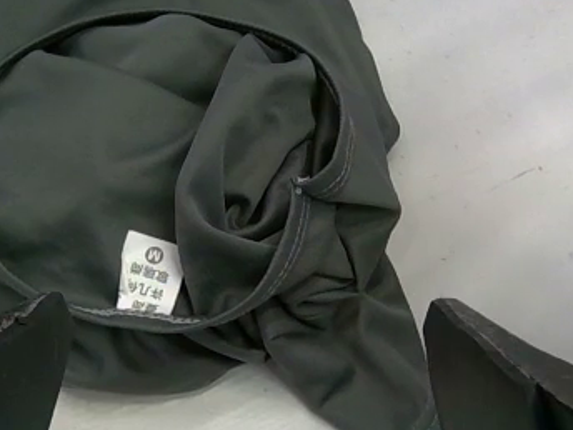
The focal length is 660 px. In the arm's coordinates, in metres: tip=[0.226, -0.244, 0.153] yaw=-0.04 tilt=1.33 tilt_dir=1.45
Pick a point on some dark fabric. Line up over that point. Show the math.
Dark fabric: pixel (40, 47)
Where the gripper would land: (160, 411)
Error right in the image ≈ -0.067 m
Error up in the image ≈ 0.143 m
Image right, in the arm's axes = (cos(yaw), sin(yaw)) = (cos(-0.04), sin(-0.04)) = (0.999, -0.040)
Image up, in the arm's axes = (-sin(yaw), cos(yaw)) = (0.040, 0.999)
Move = error right * image right + error up * image up = -0.067 * (0.999, -0.040) + 0.143 * (0.040, 0.999) = (-0.061, 0.146) m
Goal = tip + move = (0.226, -0.244) + (-0.061, 0.146) = (0.165, -0.098) m
Distance to move = sqrt((-0.061)^2 + 0.146^2) = 0.158 m
Lined up to begin with (within 0.02 m)? 0.158 >= 0.02, so no
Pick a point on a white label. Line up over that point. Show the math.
White label: pixel (152, 274)
Where the gripper would land: (160, 411)
Error right in the image ≈ -0.011 m
Error up in the image ≈ 0.045 m
Image right, in the arm's axes = (cos(yaw), sin(yaw)) = (cos(-0.04), sin(-0.04)) = (0.999, -0.040)
Image up, in the arm's axes = (-sin(yaw), cos(yaw)) = (0.040, 0.999)
Move = error right * image right + error up * image up = -0.011 * (0.999, -0.040) + 0.045 * (0.040, 0.999) = (-0.009, 0.045) m
Goal = tip + move = (0.226, -0.244) + (-0.009, 0.045) = (0.217, -0.199) m
Distance to move = sqrt((-0.009)^2 + 0.045^2) = 0.046 m
Lined up to begin with (within 0.02 m)? 0.046 >= 0.02, so no
